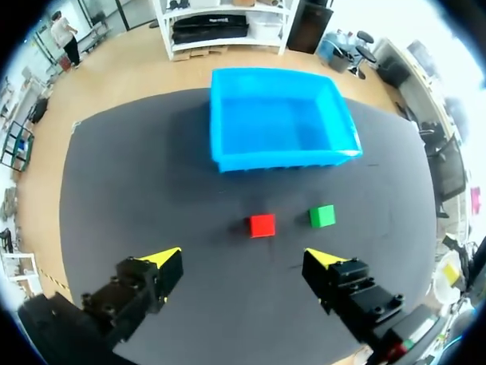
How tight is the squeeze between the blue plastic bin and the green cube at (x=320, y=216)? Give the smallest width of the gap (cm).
6.3 cm
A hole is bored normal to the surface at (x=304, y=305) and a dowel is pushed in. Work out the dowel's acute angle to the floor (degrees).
90°
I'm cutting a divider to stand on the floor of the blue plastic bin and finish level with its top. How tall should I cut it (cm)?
6.9 cm
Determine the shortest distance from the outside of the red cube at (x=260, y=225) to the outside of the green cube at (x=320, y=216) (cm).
6.8 cm
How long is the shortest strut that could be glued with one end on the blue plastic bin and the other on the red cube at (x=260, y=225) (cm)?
6.4 cm
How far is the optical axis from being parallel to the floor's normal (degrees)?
14°
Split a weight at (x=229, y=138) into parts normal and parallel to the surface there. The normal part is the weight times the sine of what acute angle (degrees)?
88°
